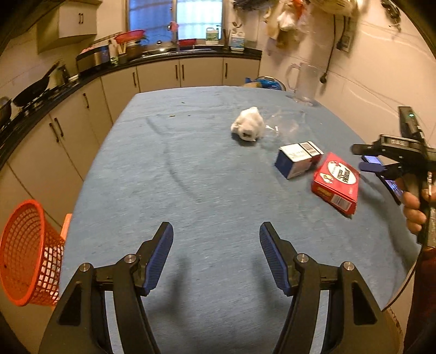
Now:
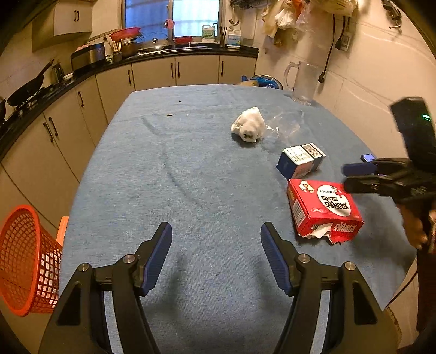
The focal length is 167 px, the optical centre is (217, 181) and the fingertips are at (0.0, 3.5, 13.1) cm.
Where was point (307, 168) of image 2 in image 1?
[305, 165]
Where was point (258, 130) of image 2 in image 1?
[257, 129]
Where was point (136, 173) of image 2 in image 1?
[139, 169]
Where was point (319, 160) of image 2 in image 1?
[317, 158]
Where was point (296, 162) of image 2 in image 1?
[293, 159]
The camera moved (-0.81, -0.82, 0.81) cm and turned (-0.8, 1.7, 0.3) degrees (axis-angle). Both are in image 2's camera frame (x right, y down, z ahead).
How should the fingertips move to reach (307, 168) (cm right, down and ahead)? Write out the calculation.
In image 1: (305, 165)
Lens distortion: too large to triangulate
Depth by eye ≈ 22.5 cm
Right of the camera ≈ 13.6 cm
Down from the camera ≈ -2.0 cm
Offset = (right, down, depth) − fingertips = (13.6, -2.0, 22.5) − (0.0, 3.5, 13.1) = (13.6, -5.5, 9.4) cm
Between the fingers? no
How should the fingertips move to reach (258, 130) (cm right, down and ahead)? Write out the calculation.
In image 1: (257, 129)
Lens distortion: small
With the camera's turn undone = (257, 129) rotated by (0.8, -1.7, -0.3) degrees = (252, 127)
Disparity in x = 252 − 258 = -6 px, too small to triangulate
Depth by eye ≈ 26.4 cm
Right of the camera ≈ 6.9 cm
Down from the camera ≈ -8.5 cm
Offset = (right, down, depth) − fingertips = (6.9, -8.5, 26.4) − (0.0, 3.5, 13.1) = (6.9, -12.0, 13.3) cm
Between the fingers? no
